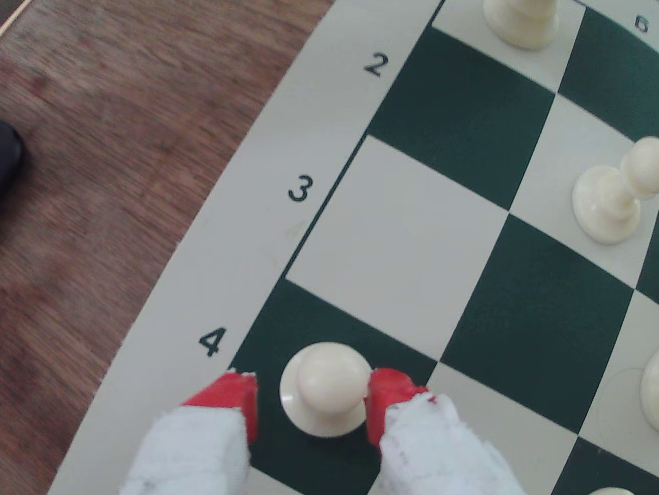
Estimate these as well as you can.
What's the depth to the point at x=305, y=359, in inches?

4.7 inches

Estimate the camera's range to the point at x=76, y=27. Report lengths in inches.

5.9 inches

For the log: distance between the point at x=305, y=359 and the point at x=261, y=121, in inches?

2.2 inches

How much is the distance from the point at x=76, y=27 to the point at x=244, y=327, in inches?

3.7 inches

